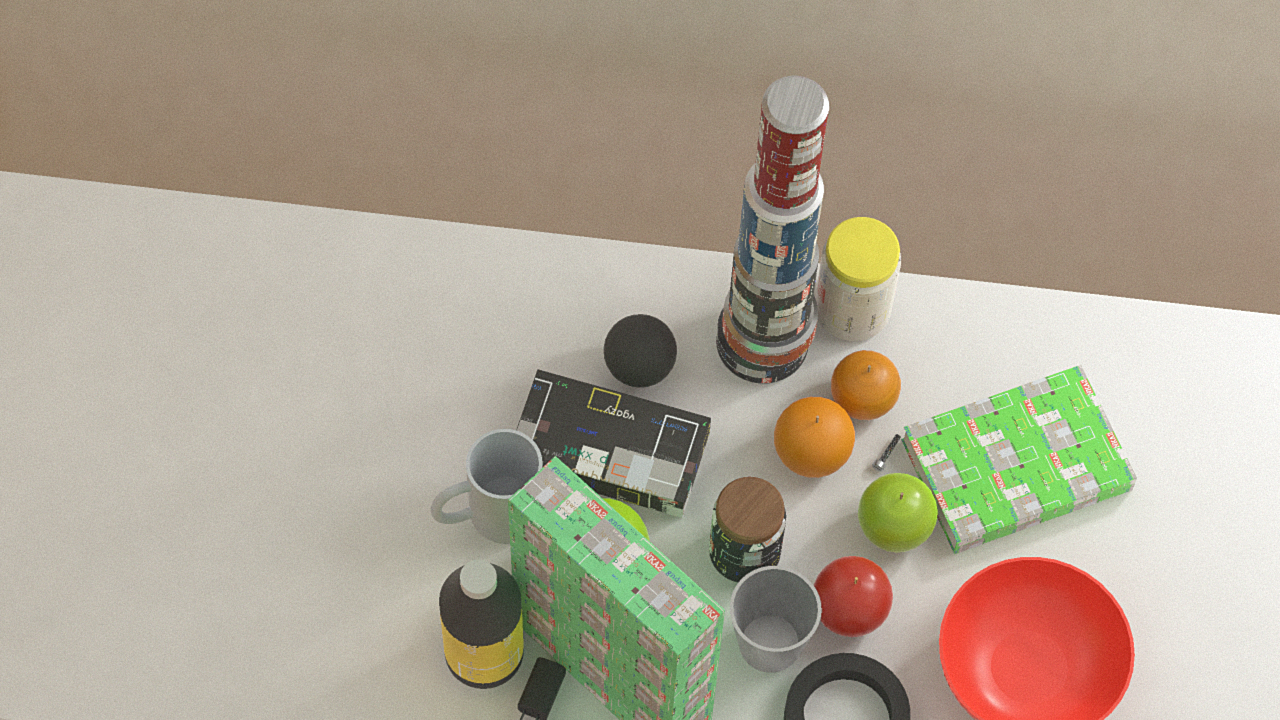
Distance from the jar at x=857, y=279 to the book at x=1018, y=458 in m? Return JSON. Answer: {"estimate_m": 0.22}
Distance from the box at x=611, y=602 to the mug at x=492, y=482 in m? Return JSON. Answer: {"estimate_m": 0.35}
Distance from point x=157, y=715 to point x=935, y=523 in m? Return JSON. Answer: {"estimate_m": 0.70}
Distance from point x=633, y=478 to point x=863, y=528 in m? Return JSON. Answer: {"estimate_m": 0.21}
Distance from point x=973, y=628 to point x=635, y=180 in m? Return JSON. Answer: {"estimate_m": 0.70}
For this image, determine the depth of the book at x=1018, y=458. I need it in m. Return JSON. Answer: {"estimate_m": 2.77}
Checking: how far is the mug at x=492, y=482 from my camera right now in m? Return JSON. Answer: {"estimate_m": 2.77}
